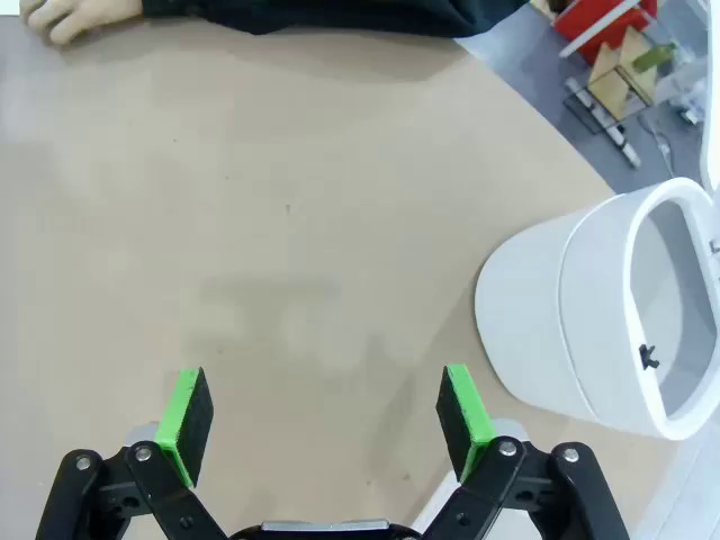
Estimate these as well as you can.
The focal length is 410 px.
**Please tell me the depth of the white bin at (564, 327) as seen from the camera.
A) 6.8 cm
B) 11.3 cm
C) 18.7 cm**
C) 18.7 cm

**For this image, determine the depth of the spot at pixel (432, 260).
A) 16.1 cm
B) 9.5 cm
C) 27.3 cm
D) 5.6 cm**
C) 27.3 cm

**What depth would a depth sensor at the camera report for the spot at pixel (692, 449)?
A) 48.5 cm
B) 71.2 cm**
A) 48.5 cm

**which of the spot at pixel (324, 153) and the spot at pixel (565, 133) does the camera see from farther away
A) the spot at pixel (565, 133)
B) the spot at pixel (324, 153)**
A) the spot at pixel (565, 133)

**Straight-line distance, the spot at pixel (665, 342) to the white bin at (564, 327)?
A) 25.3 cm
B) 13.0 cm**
B) 13.0 cm

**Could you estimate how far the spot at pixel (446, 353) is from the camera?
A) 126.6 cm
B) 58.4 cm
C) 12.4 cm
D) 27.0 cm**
D) 27.0 cm

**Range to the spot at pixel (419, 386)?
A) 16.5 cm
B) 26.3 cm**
B) 26.3 cm

